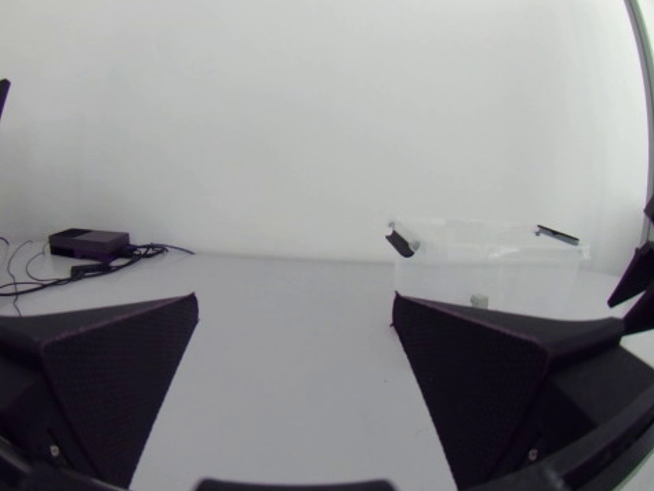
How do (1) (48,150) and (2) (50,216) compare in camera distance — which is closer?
(1) (48,150)

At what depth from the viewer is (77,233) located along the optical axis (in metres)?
0.680

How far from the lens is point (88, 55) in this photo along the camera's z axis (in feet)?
2.042

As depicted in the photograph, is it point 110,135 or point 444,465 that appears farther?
point 110,135

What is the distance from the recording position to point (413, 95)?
71.4 centimetres

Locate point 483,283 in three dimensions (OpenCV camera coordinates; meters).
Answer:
(0.182, 0.046, 0.328)

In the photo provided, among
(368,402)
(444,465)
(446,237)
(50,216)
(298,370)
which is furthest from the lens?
(50,216)

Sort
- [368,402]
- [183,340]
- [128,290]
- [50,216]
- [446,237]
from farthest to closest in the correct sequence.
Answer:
[50,216] > [128,290] > [446,237] > [368,402] > [183,340]

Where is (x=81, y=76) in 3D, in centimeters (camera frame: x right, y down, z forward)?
(-76.3, -52.6, 64.0)

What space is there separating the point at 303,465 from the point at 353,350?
208mm

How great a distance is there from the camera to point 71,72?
0.630 m

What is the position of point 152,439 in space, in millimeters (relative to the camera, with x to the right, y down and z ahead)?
(-159, 191, 221)

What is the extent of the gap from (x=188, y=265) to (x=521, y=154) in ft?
3.174

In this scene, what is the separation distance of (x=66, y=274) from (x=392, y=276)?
780mm

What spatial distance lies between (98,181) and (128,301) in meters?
0.502

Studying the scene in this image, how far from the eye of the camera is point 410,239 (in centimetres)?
35.2

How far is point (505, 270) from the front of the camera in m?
0.322

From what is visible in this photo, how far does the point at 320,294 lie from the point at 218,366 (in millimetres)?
286

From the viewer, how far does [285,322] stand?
0.490 meters

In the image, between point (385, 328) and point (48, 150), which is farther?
point (48, 150)

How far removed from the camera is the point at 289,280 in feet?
2.198

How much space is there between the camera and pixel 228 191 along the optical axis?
2.506 feet

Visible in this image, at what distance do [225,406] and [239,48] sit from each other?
787 millimetres
